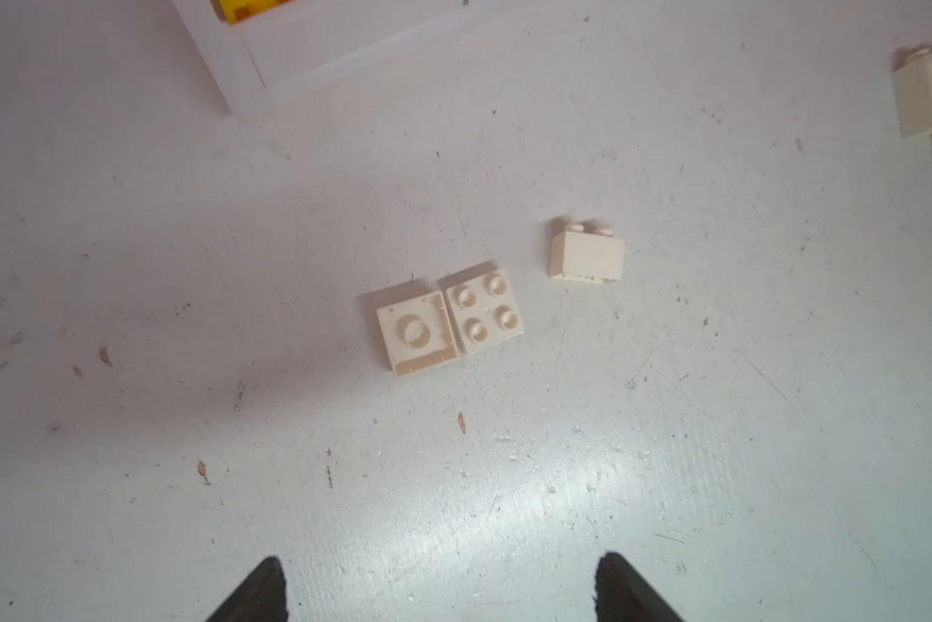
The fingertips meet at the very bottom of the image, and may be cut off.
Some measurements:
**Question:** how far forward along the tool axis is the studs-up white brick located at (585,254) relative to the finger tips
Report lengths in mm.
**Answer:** 138 mm

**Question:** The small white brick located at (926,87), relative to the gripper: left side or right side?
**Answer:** right

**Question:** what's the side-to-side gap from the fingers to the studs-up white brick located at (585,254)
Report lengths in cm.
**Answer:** right by 7.6 cm

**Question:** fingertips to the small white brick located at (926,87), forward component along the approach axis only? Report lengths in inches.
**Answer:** 8.3 in

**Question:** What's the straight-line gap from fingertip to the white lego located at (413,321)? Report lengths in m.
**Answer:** 0.117 m

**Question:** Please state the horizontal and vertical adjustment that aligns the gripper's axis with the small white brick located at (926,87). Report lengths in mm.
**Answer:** right by 286 mm and up by 107 mm

